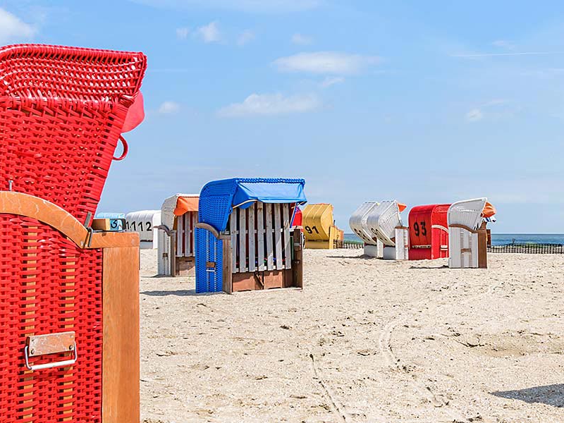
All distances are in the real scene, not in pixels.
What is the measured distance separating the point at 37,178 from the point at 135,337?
2.80 feet

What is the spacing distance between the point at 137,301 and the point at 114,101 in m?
0.92

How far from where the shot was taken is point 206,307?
13028 mm

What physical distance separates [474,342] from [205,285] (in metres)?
7.78

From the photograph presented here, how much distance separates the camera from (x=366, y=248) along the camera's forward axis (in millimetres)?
29423

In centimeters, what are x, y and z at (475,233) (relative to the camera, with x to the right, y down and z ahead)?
(487, 56, 2152)

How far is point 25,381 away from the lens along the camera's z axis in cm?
387

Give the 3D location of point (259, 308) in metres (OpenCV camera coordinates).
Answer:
(-0.30, 1.40, 12.77)

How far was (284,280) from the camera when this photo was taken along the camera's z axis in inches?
650

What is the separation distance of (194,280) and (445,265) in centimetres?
789

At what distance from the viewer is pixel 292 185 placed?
1640 cm

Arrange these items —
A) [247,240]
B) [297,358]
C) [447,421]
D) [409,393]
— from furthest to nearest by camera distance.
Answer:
[247,240]
[297,358]
[409,393]
[447,421]

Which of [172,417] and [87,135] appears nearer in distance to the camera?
[87,135]

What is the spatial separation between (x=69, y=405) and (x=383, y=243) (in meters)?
24.2

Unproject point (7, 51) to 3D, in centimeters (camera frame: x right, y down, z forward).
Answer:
(-114, -67, 391)

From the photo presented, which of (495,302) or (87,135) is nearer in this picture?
(87,135)

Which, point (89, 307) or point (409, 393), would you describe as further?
point (409, 393)

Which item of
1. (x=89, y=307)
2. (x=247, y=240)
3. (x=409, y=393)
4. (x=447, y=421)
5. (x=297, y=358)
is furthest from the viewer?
(x=247, y=240)

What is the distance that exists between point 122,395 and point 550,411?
294 centimetres

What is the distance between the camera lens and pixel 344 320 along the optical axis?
1102 centimetres

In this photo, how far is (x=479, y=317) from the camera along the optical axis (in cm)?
1097

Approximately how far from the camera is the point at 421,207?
26.4 metres

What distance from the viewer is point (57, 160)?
13.0ft
